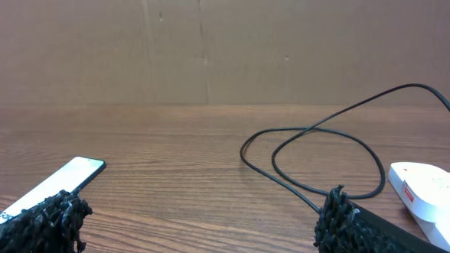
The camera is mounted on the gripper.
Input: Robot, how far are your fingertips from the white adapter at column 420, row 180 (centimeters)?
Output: 32.0 centimeters.
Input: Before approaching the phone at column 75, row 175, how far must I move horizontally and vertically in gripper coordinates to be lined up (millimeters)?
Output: Left: 218 millimeters / down: 196 millimeters.
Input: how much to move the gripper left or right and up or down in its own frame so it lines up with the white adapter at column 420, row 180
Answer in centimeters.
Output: Right: 25.2 centimeters / down: 11.8 centimeters.
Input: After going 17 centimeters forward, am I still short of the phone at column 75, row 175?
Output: Yes.
